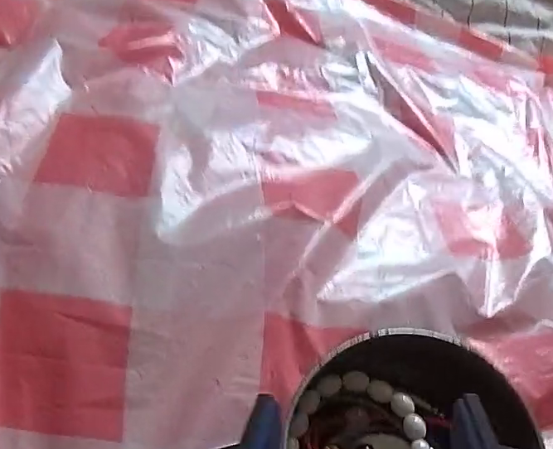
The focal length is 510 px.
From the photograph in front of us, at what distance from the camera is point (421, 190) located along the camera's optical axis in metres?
0.312

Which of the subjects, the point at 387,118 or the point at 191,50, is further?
the point at 387,118

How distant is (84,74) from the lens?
0.268m

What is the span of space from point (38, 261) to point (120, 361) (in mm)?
54

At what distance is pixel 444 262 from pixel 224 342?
5.25 inches

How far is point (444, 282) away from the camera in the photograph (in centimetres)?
25.2

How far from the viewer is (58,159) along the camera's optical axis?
228 mm

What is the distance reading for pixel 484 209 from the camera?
12.39 inches

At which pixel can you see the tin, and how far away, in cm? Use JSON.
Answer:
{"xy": [520, 429], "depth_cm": 16.3}

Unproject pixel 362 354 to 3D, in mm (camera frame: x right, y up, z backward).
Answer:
(30, -46, -175)

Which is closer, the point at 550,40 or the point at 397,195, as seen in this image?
the point at 397,195

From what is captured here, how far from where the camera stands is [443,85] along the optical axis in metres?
0.422

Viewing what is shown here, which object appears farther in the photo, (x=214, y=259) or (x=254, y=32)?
(x=254, y=32)

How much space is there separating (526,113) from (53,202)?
0.407m

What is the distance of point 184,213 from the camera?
23.2 centimetres

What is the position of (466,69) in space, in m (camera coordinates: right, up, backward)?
(0.180, 0.157, -0.462)

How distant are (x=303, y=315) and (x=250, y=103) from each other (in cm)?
15.7

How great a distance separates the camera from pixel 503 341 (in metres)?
0.234
